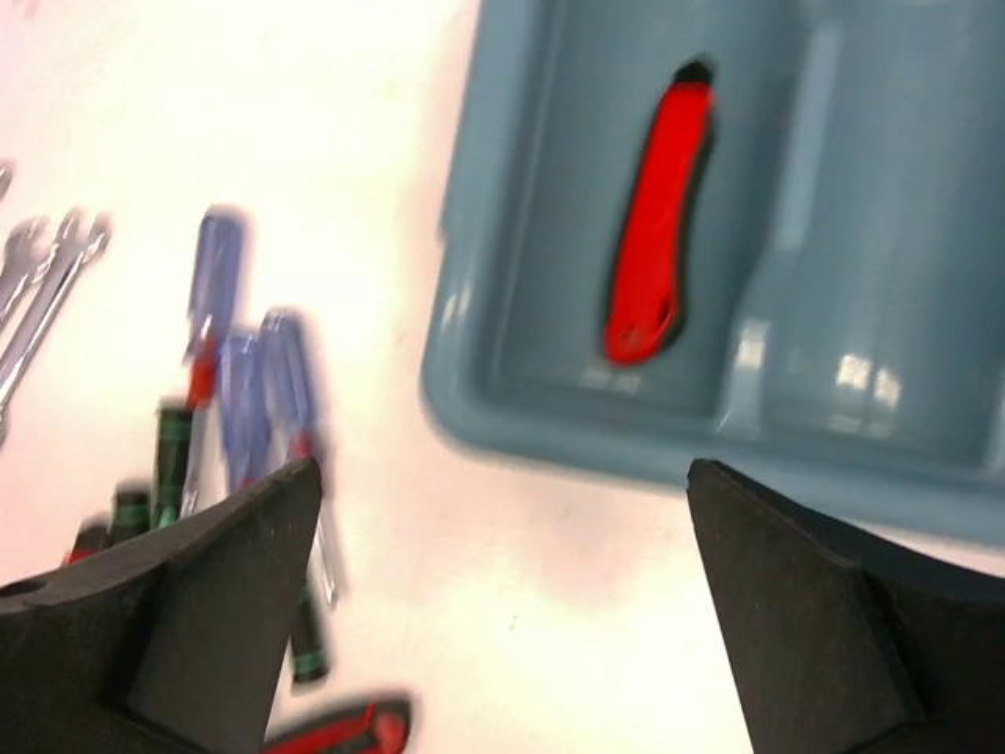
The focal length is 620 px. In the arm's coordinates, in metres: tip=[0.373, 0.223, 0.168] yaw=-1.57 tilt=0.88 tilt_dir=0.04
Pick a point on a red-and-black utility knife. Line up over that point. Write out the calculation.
Red-and-black utility knife: pixel (644, 325)
Going straight down, the gripper lands at: (517, 451)
Error right in the picture ≈ 0.060 m
Error up in the picture ≈ 0.055 m
Picture right, in the arm's axes = (cos(yaw), sin(yaw)) = (cos(-1.57), sin(-1.57)) = (0.001, -1.000)
Picture up, in the arm's axes = (-sin(yaw), cos(yaw)) = (1.000, 0.001)
Move = error right × picture right + error up × picture up = 0.060 × (0.001, -1.000) + 0.055 × (1.000, 0.001) = (0.055, -0.060) m
New position = tip + move = (0.373, 0.223) + (0.055, -0.060) = (0.428, 0.163) m
Length of the move = √(0.055² + (-0.060)²) = 0.081 m
Lined up to begin with (within 0.02 m)? 0.081 ≥ 0.02, so no
